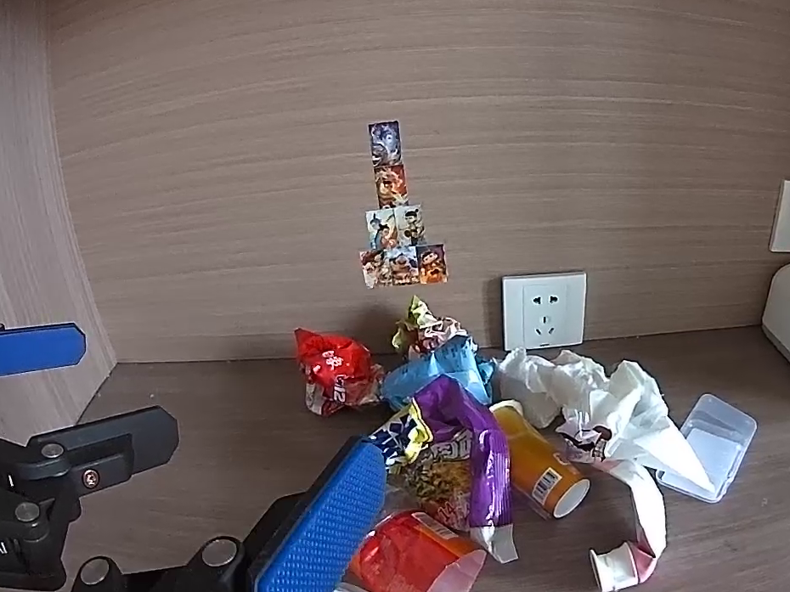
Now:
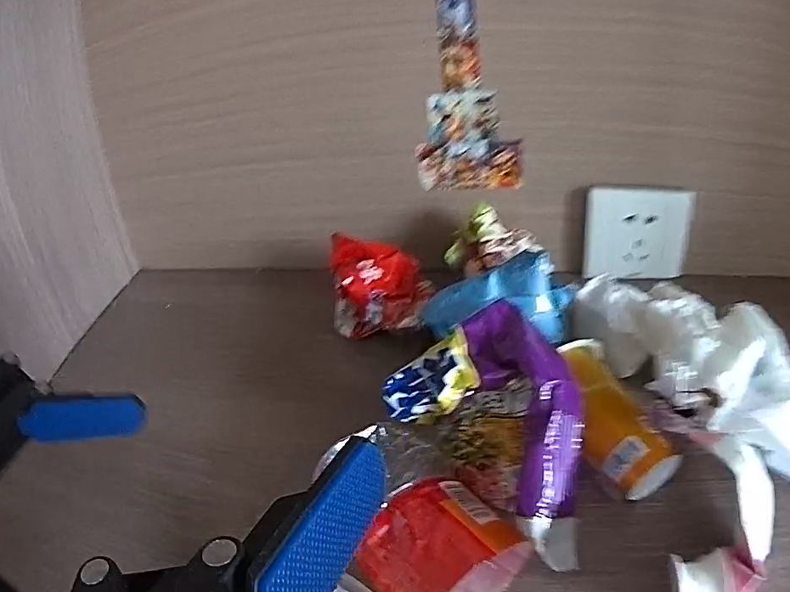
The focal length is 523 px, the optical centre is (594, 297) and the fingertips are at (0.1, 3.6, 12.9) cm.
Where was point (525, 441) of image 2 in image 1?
[471, 476]
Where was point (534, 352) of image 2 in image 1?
[471, 411]
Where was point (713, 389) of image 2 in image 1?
[603, 426]
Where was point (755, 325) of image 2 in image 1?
[636, 376]
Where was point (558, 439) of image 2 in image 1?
[494, 471]
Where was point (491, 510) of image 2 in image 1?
[452, 531]
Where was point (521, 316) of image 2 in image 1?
[458, 386]
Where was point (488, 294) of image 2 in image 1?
[430, 372]
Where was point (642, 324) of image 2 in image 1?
[550, 386]
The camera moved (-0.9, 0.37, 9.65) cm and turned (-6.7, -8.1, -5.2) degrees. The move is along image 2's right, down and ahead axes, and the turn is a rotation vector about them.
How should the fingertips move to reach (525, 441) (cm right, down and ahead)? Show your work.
Match in image 1: (471, 476)
Lens distortion: too large to triangulate
Depth by eye ≈ 22.7 cm
Right of the camera ≈ -3.1 cm
Down from the camera ≈ 6.5 cm
From the fingertips = (right, down, depth) − fingertips = (-3.1, 6.5, 22.7) − (0.1, 3.6, 12.9) = (-3.2, 2.9, 9.8) cm
Between the fingers? no
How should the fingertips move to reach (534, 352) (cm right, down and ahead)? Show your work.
Match in image 1: (471, 411)
Lens distortion: too large to triangulate
Depth by eye ≈ 24.6 cm
Right of the camera = (x − centre x) × depth ÷ focal length = (534 − 594) × 24.6 ÷ 523 = -2.8 cm
Down from the camera = (y − centre y) × depth ÷ focal length = (352 − 297) × 24.6 ÷ 523 = 2.6 cm
From the fingertips = (right, down, depth) − fingertips = (-2.8, 2.6, 24.6) − (0.1, 3.6, 12.9) = (-2.9, -1.0, 11.7) cm
Between the fingers? no
